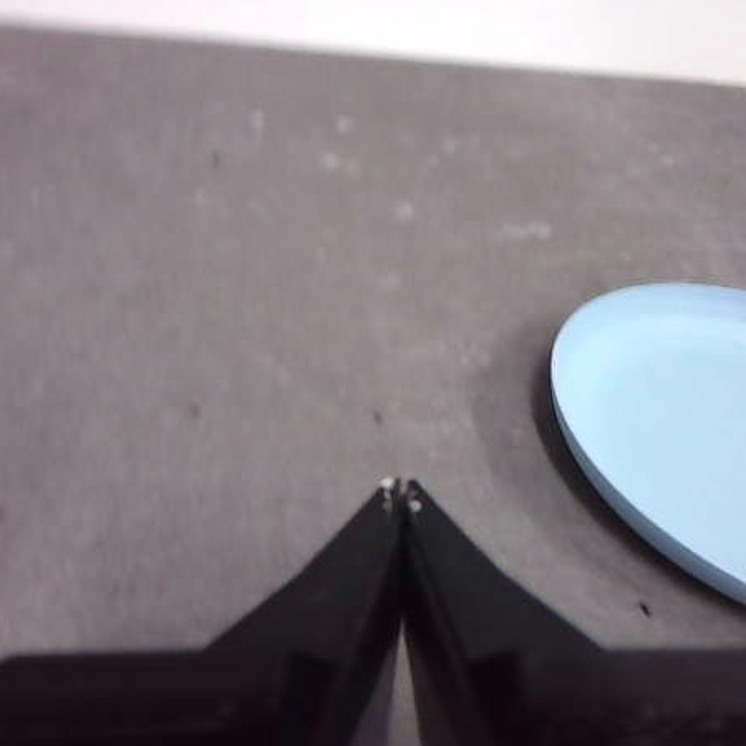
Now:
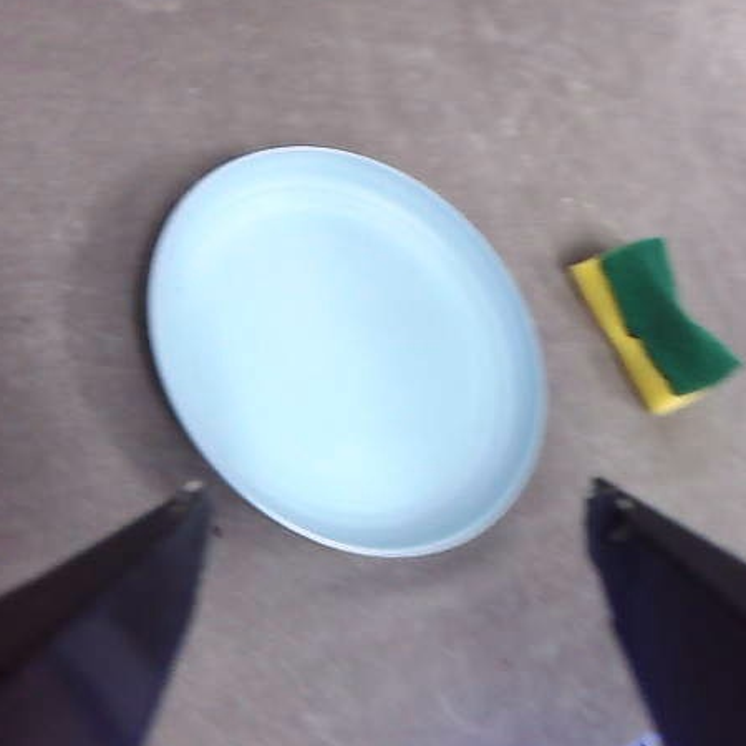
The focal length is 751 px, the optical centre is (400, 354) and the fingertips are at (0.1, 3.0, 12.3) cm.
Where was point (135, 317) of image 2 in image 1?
[535, 415]
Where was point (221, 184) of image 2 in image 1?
[603, 311]
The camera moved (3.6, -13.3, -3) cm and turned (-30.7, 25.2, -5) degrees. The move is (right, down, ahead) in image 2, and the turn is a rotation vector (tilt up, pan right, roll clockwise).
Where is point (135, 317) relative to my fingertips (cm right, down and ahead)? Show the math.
Same point in image 1: (535, 415)
Lens distortion: small
Corrected for the turn = (535, 415) rotated by (30.7, -25.2, 5) degrees = (200, -26)
Shift in y = -26 - 317 = -343 px
Pixels from centre = -26 - 354 = -380 px
Depth = (focal length * move down - pixels from centre * move ahead) / shift = (751 * (-13.3) - (-380) * (-3)) / (-343) = (-9988.3 - 1140) / (-343) = -11128.3 / (-343) = 32.4 cm
Right of the camera = (x - centre x) * depth / focal length = (135 - 400) * 32.4 / 751 = -11.4 cm
Down from the camera = (y - centre y) * depth / focal length = (317 - 354) * 32.4 / 751 = -1.6 cm
From the fingertips = (right, down, depth) - fingertips = (-11.4, -1.6, 32.4) - (0.1, 3.0, 12.3) = (-11.5, -4.6, 20.1) cm
If I closed now, would that point be between the fingertips? no
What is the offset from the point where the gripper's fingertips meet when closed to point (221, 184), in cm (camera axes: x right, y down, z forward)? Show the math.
Same point in image 1: (603, 311)
Lens distortion: small
Corrected for the turn = (603, 311) rotated by (30.7, -25.2, 5) degrees = (289, -145)
Shift in y = -145 - 184 = -329 px
Pixels from centre = -145 - 354 = -499 px
Depth = (focal length * move down - pixels from centre * move ahead) / shift = (751 * (-13.3) - (-499) * (-3)) / (-329) = (-9988.3 - 1497) / (-329) = -11485.3 / (-329) = 34.9 cm
Right of the camera = (x - centre x) * depth / focal length = (221 - 400) * 34.9 / 751 = -8.3 cm
Down from the camera = (y - centre y) * depth / focal length = (184 - 354) * 34.9 / 751 = -7.9 cm
From the fingertips = (right, down, depth) - fingertips = (-8.3, -7.9, 34.9) - (0.1, 3.0, 12.3) = (-8.4, -10.9, 22.6) cm
If I closed now, would that point be between the fingertips? no
